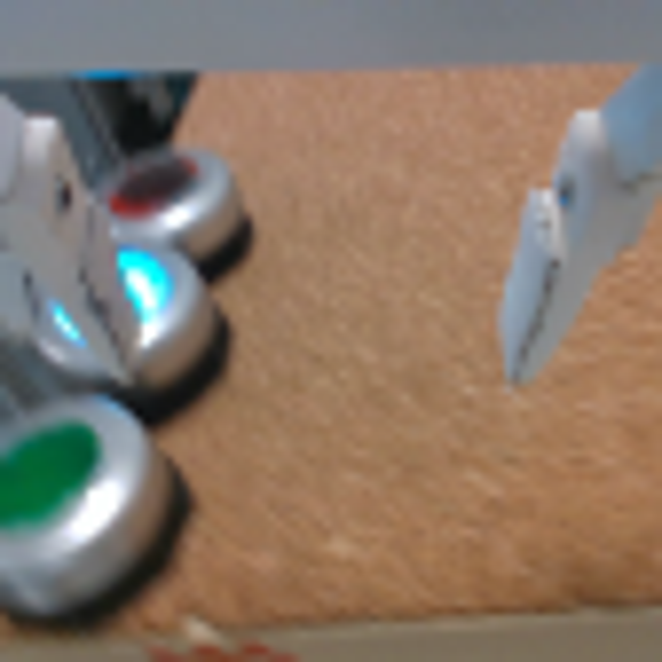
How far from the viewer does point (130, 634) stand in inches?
10.10

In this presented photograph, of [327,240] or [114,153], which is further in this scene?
[114,153]

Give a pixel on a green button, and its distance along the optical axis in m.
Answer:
(66, 492), 0.270 m

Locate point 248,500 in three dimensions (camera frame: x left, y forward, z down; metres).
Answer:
(0.031, 0.283, 0.057)

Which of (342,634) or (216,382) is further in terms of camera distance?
(216,382)

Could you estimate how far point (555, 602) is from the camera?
227 millimetres

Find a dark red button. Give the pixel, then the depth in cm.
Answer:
[161, 200], 36.5 cm

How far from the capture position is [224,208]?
36.4 cm

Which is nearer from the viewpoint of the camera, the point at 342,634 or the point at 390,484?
the point at 342,634

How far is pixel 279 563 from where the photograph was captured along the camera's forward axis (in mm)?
261

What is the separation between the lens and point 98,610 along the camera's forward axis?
0.267 m

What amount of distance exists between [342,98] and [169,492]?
279 mm

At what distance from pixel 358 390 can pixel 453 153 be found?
15.4cm

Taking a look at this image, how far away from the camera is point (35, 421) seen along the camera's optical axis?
287 mm

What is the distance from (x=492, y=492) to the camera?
0.258 metres

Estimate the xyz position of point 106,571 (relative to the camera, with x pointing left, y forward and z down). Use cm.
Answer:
(7.2, 25.7, 7.4)

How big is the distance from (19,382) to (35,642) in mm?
883

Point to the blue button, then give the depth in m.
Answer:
[153,287], 0.316 m

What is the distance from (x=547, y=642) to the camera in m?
0.213

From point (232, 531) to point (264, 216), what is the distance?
18.2 cm
